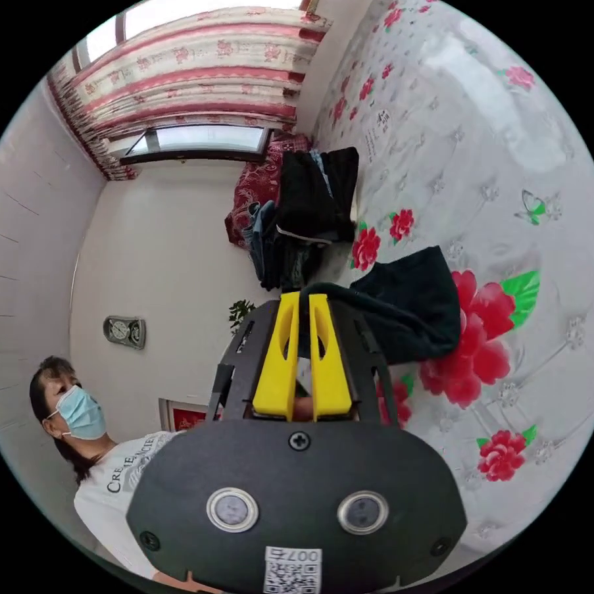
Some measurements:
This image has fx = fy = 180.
depth at the surface at (x=198, y=171) (feet): 4.7
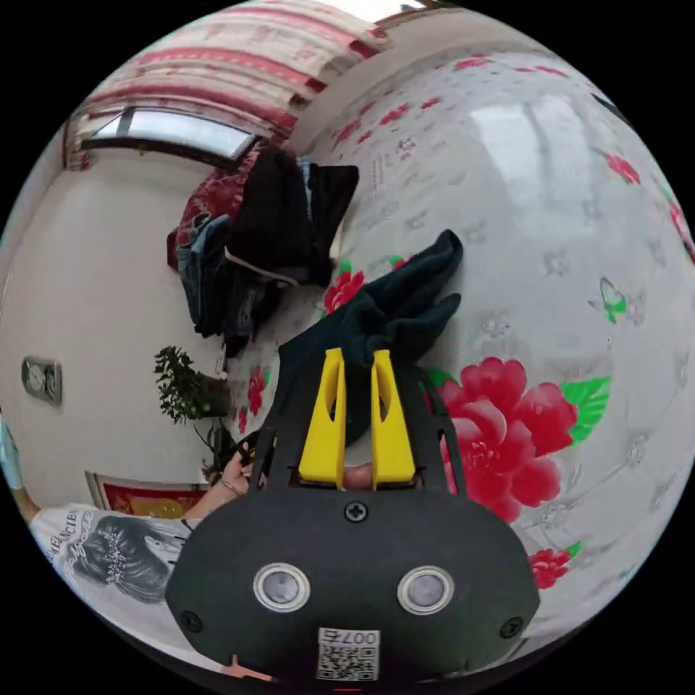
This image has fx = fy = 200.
depth at the surface at (x=284, y=445) (feet): 0.2
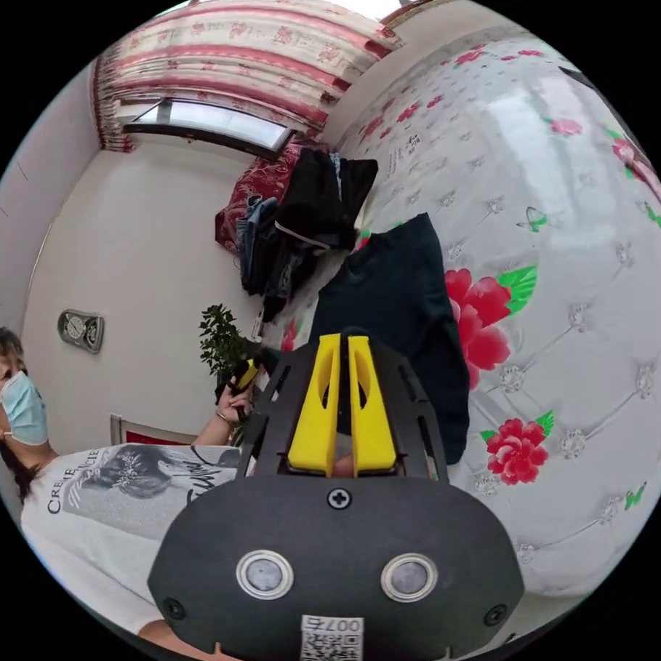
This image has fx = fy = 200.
depth at the surface at (x=193, y=305) (feet): 4.0
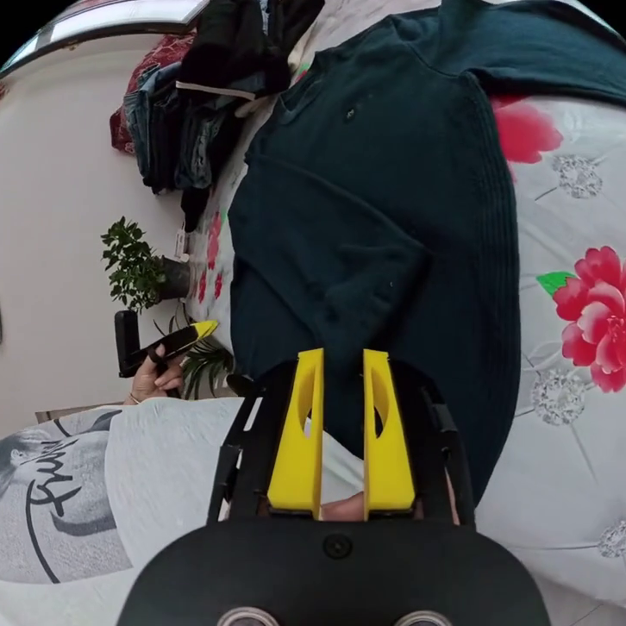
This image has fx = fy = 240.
depth at the surface at (x=382, y=229) (feet): 0.6
